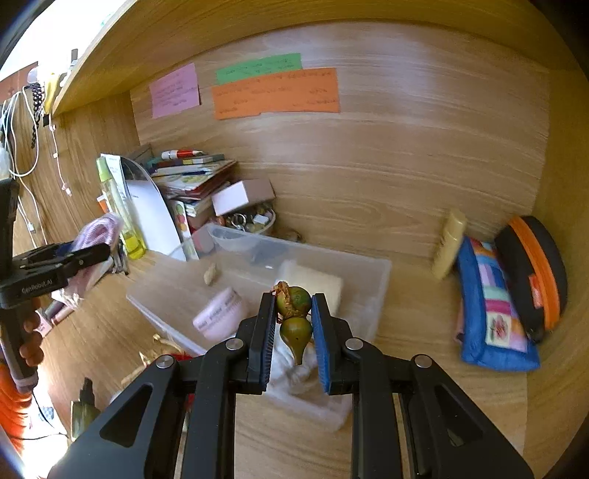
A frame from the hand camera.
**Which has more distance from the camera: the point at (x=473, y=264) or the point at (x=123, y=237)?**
The point at (x=123, y=237).

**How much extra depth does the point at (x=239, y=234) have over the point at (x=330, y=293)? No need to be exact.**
73 millimetres.

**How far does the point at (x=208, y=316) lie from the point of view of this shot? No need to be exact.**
203 millimetres.

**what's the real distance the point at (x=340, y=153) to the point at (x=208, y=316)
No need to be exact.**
262 millimetres.

